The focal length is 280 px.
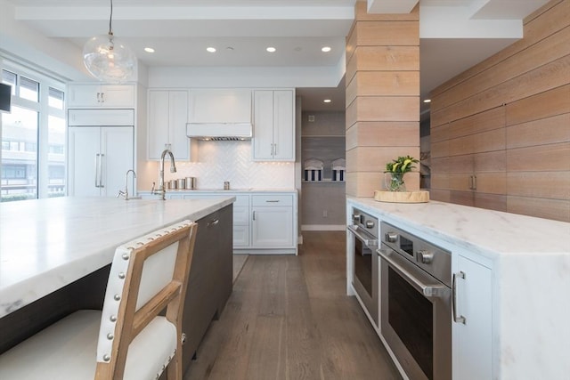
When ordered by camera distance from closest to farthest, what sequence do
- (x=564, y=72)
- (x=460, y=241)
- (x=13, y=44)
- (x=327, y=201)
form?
(x=460, y=241)
(x=564, y=72)
(x=13, y=44)
(x=327, y=201)

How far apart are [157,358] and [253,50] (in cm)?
360

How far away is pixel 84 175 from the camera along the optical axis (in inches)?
161

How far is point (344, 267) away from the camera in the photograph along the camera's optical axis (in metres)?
3.47

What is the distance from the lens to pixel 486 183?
3287mm

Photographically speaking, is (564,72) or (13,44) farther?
(13,44)

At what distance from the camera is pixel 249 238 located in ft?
13.2

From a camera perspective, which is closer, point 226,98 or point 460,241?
point 460,241

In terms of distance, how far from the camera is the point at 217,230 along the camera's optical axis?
2.02 m

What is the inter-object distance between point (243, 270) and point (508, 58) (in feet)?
12.1

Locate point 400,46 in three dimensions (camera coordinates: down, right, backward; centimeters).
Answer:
(-126, 102, -249)

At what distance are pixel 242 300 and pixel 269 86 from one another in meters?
3.03

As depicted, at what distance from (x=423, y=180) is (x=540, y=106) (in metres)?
4.15

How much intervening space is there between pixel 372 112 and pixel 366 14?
34.5 inches

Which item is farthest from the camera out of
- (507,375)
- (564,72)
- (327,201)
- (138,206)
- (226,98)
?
(327,201)

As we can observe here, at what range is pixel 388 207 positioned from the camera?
1.75m

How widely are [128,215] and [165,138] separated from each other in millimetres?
3203

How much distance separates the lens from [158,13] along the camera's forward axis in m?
2.73

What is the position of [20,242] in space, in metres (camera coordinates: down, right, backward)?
(0.15, -0.74, -0.79)

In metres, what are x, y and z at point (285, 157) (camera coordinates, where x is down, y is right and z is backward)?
(-0.48, 0.01, -4.27)

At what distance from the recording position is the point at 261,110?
422 centimetres

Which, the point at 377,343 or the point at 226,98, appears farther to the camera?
the point at 226,98

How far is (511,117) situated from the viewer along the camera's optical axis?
293cm
